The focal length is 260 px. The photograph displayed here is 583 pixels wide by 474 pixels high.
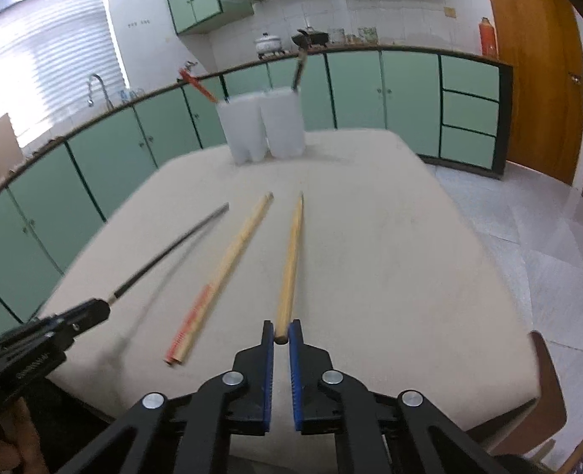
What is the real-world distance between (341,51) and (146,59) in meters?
1.699

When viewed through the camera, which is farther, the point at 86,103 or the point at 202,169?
the point at 86,103

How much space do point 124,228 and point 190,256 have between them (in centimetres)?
19.5

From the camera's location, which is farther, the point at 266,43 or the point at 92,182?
the point at 266,43

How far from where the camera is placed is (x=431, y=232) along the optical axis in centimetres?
24.0

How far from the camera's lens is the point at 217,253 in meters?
0.267

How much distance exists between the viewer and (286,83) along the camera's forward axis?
166.6 cm

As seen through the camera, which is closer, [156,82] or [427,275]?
[427,275]

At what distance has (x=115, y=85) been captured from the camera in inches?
59.39

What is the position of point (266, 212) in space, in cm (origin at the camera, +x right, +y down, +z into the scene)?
(-3.1, -3.0, 31.5)

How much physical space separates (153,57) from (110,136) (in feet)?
3.865

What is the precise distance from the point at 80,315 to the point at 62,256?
1519 millimetres

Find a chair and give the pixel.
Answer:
(550, 400)

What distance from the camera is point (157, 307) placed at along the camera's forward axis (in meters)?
0.215

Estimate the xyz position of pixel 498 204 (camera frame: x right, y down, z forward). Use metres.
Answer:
(1.150, -0.210, 1.085)

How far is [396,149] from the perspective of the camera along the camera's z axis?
0.431 metres

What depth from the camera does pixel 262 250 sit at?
258mm

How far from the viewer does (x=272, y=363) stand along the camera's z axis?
8.6 cm
